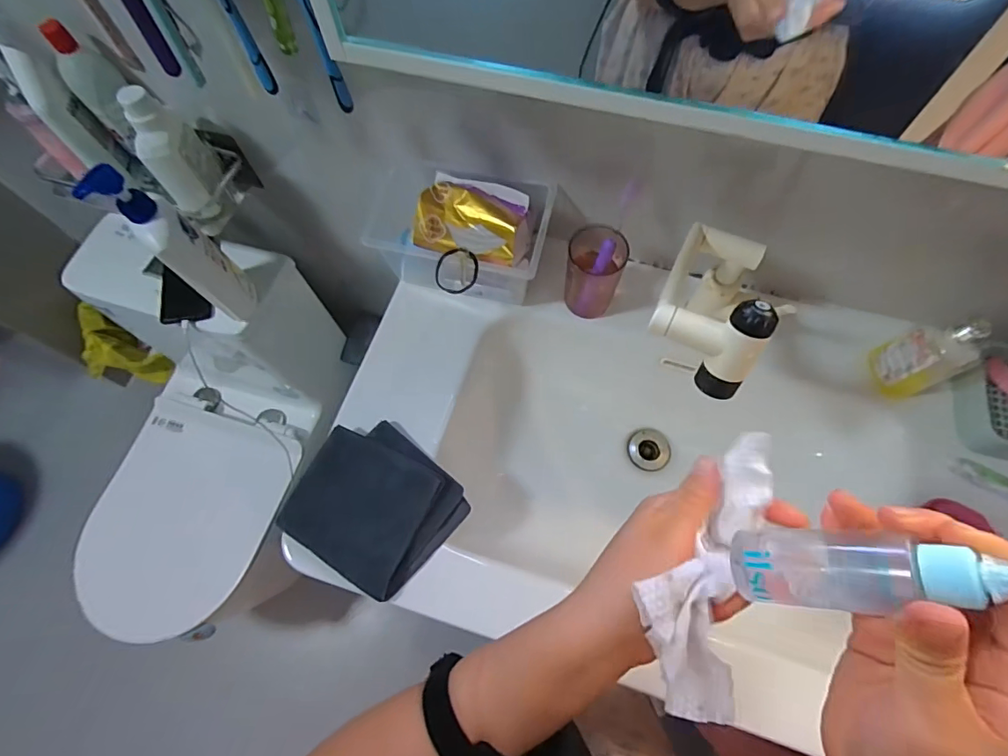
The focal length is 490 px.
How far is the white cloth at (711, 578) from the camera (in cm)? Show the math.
Edges: (744, 433), (694, 722)
Physical span ≈ 16.0 cm
Span in the image = √((744 - 694)² + (722 - 433)²) = 293 px
Depth = focal length × physical span / span in the image = 490 × 16.0 / 293 = 26.8 cm
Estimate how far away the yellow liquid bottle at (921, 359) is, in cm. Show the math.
Edges: (871, 382), (990, 326)
Physical span ≈ 14.8 cm
Span in the image = √((990 - 871)² + (382 - 326)²) = 132 px
Depth = focal length × physical span / span in the image = 490 × 14.8 / 132 = 54.9 cm
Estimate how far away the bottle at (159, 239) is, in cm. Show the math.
Edges: (85, 173), (254, 308)
Physical span ≈ 29.2 cm
Span in the image = √((254 - 85)² + (308 - 173)²) = 216 px
Depth = focal length × physical span / span in the image = 490 × 29.2 / 216 = 66.2 cm
